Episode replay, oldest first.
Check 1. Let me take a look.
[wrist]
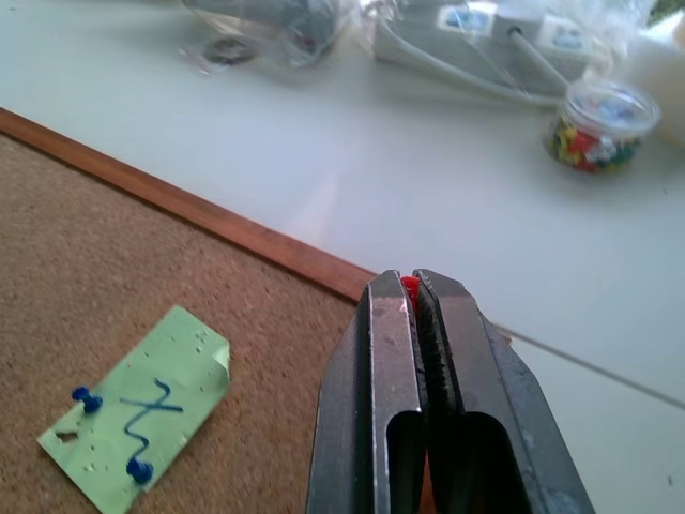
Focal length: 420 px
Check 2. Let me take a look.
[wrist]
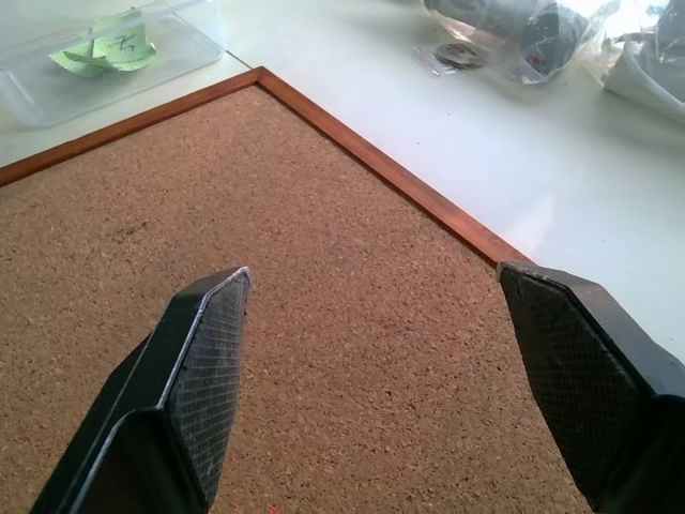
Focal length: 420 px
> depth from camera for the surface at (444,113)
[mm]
338 mm.
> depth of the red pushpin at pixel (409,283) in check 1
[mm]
87 mm or so.
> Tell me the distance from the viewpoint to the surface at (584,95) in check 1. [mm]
Approximately 280 mm.
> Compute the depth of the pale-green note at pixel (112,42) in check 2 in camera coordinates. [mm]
365 mm from the camera.
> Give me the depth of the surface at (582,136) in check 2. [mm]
The camera is 315 mm from the surface at (582,136) in check 2.
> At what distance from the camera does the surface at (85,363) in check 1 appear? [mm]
192 mm or so.
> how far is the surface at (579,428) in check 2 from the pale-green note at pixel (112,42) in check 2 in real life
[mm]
Roughly 436 mm.
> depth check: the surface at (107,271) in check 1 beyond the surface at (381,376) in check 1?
Yes
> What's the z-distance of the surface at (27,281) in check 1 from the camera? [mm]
220 mm or so.
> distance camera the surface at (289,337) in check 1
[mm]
Its depth is about 203 mm.
